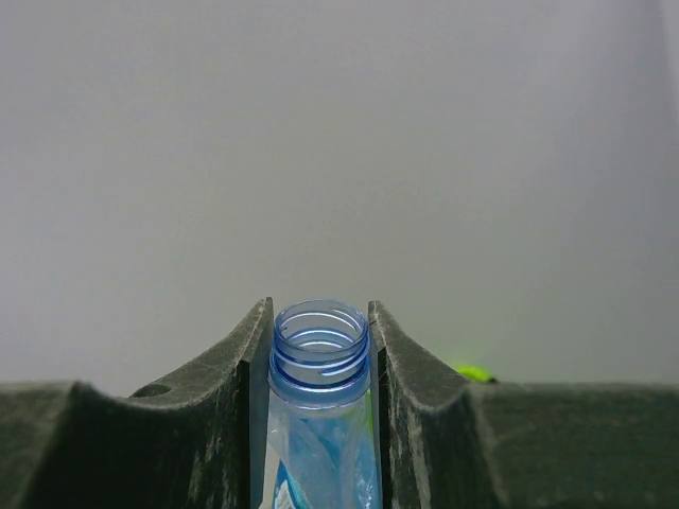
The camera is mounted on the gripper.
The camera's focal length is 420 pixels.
camera range to the point at 49,33: 16.2 in
nearest to cam (the point at 259,328|the point at 107,125): the point at 259,328
the point at 59,36 distance from lens: 16.3 in
camera-to-point at 83,338 distance: 21.9 in
the point at 226,267 distance from viewpoint: 20.6 in
